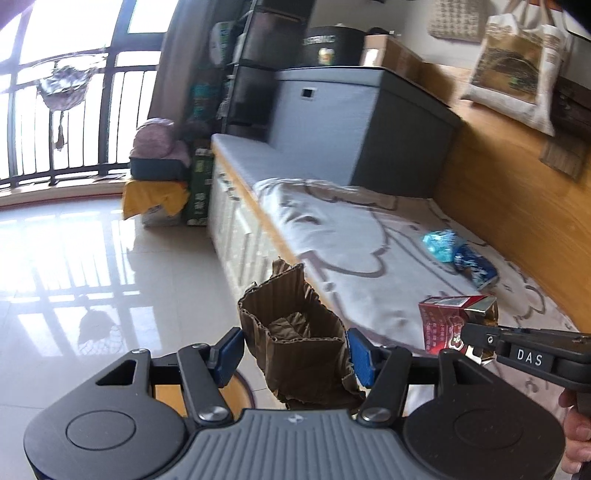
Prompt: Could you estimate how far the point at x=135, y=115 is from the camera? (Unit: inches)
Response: approx. 54.5 inches

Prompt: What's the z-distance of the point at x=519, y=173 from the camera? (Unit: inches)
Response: approx. 21.2 inches

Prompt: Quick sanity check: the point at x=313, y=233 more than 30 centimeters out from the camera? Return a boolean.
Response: true

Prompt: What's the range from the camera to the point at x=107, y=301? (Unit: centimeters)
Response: approx. 87.0 centimeters

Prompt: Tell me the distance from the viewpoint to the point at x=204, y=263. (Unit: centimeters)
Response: approx. 121.8 centimeters

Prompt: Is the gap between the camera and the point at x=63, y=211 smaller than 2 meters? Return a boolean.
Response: true

